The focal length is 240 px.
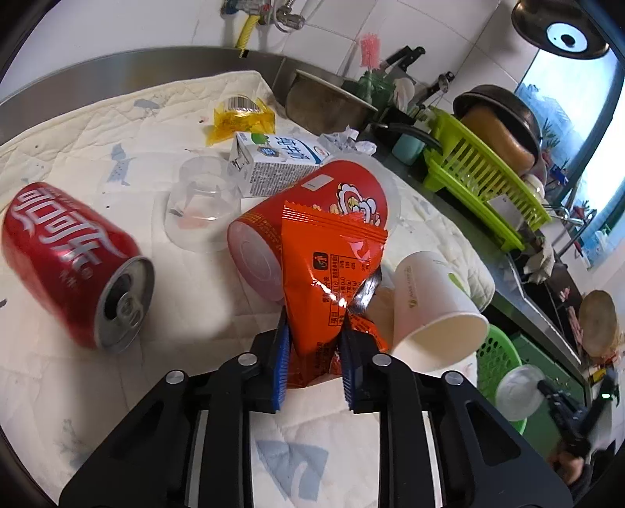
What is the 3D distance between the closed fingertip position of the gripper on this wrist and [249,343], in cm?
4.6

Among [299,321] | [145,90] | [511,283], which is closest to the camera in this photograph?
[299,321]

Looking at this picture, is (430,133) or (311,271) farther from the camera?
(430,133)

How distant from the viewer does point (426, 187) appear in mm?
514

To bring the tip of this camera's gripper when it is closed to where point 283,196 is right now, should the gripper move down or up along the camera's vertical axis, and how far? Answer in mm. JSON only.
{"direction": "up", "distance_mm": 69}

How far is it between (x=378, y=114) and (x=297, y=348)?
2.109 feet

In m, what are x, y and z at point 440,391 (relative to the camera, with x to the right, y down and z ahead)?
(0.042, 0.047, 0.063)

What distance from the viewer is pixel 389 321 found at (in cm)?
19.1

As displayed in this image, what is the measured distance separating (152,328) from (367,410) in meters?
0.124

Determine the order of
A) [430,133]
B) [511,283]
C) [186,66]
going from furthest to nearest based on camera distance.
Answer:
[430,133], [511,283], [186,66]

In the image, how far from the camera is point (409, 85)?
1.739 ft

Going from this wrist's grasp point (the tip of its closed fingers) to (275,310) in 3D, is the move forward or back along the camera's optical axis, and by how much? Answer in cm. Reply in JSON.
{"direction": "forward", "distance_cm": 2.9}

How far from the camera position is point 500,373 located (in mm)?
376

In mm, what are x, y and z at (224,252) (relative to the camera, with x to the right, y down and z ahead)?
(-68, 0, 172)

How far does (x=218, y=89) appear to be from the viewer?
0.320 metres

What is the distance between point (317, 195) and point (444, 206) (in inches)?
18.16

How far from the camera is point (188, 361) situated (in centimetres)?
11.3

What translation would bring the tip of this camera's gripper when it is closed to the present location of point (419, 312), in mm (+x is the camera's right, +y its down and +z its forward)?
(67, 4, 10)

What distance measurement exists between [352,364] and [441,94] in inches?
32.55

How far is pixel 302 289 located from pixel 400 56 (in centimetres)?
80.9

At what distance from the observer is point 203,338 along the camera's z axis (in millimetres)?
126

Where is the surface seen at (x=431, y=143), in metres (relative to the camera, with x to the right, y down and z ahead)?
(0.245, -0.230, 0.429)

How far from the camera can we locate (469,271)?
0.346m

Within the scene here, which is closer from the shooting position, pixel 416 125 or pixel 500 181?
pixel 500 181

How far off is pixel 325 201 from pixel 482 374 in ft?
1.886

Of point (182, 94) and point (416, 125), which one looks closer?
point (182, 94)

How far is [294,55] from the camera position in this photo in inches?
18.15
